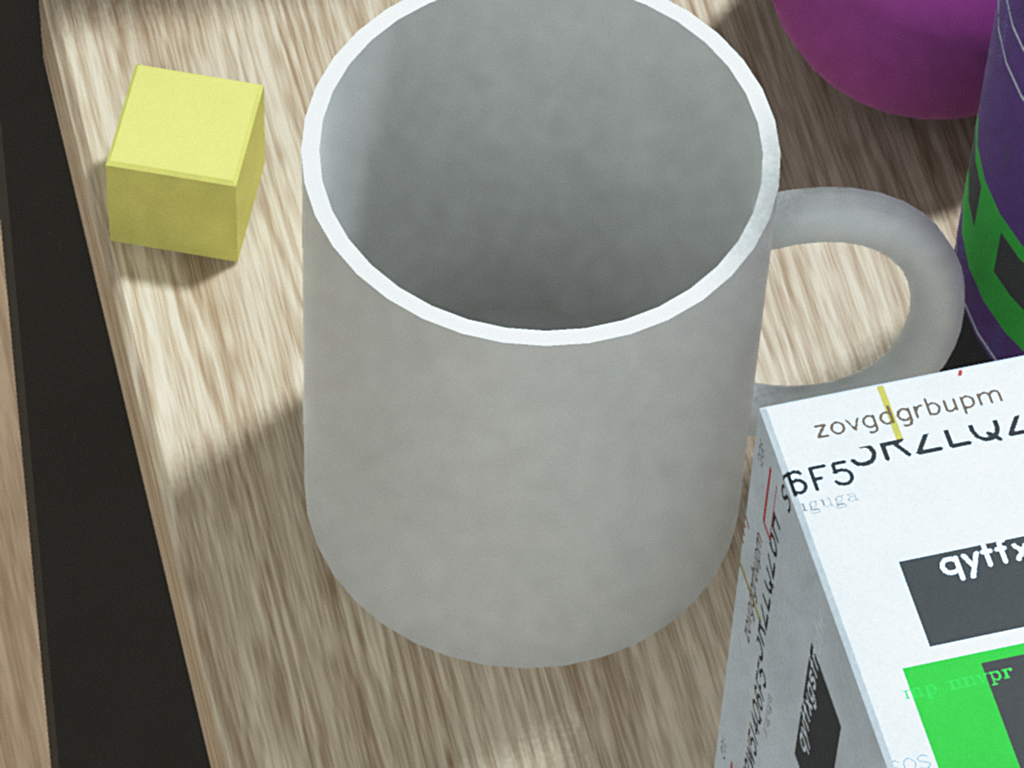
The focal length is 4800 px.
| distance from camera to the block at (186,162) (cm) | 91.8 |
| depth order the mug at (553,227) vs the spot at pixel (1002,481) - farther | mug at (553,227) |
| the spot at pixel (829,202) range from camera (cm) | 83.7 |
